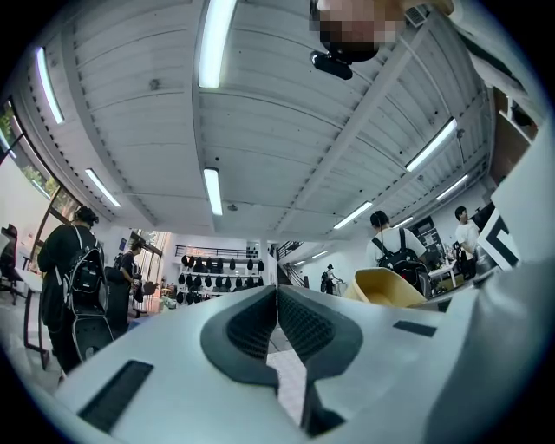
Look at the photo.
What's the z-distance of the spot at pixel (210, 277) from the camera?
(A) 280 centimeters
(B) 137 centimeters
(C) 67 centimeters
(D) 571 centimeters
A
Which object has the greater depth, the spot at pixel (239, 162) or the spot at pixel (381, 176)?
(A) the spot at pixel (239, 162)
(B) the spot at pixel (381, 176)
B
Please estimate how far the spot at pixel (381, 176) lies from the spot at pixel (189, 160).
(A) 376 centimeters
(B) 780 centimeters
A
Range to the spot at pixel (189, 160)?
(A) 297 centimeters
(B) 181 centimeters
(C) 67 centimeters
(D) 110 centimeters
B
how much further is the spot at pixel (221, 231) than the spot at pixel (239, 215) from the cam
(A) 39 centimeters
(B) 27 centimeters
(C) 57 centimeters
C
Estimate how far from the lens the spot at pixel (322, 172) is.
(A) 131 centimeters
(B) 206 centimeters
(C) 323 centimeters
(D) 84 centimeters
B
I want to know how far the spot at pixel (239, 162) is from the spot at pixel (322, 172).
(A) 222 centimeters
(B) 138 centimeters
B
